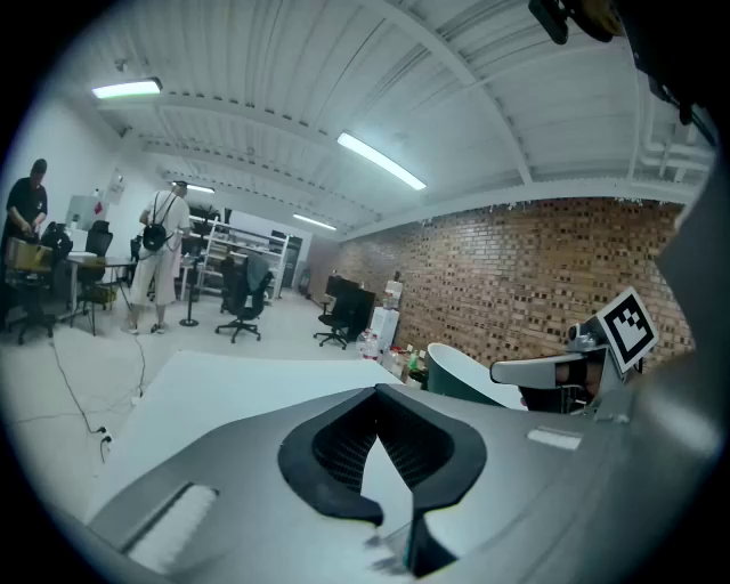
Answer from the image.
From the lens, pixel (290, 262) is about 522 centimetres away.
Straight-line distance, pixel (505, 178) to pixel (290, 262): 561 centimetres.
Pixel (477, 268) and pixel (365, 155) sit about 175 centimetres from each other.
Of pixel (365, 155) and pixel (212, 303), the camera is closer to pixel (365, 155).
